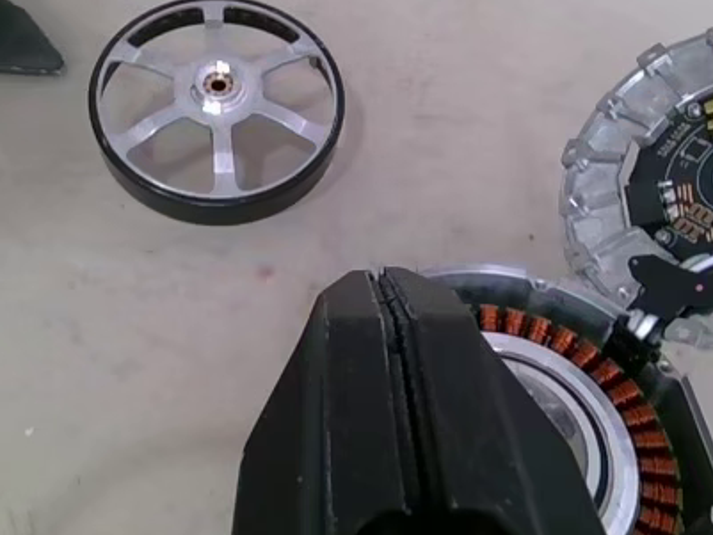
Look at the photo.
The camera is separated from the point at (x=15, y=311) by 18.7 cm.
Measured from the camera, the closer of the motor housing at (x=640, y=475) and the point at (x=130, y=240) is the motor housing at (x=640, y=475).
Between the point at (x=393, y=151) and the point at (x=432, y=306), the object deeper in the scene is the point at (x=393, y=151).
